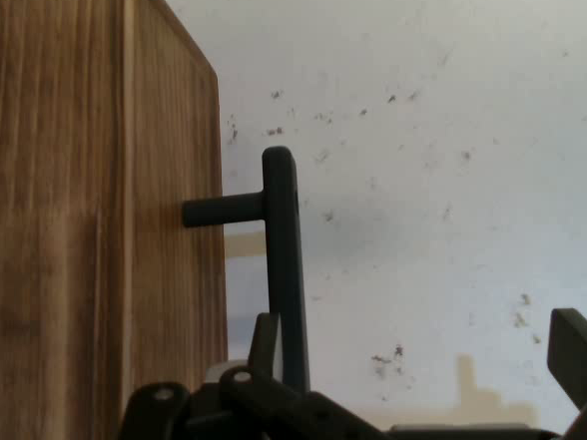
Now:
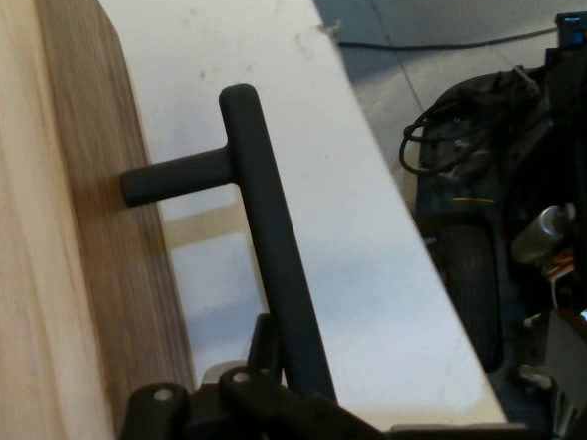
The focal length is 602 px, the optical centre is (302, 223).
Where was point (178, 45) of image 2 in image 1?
out of view
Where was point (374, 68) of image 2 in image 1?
out of view
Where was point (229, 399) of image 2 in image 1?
on the gripper
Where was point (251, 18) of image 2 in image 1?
out of view
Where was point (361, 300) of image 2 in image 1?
out of view
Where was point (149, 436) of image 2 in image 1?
on the gripper
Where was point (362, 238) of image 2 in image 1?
out of view
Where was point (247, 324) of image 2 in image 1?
out of view
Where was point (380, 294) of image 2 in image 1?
out of view
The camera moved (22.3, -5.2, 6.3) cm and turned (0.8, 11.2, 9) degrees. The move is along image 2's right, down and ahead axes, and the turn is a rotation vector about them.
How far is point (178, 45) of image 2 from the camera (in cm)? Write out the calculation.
Match in image 1: out of view, so can't triangulate
Depth ≈ 30.2 cm
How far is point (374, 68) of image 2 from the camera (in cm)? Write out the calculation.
Match in image 1: out of view, so can't triangulate
Depth ≈ 109.2 cm
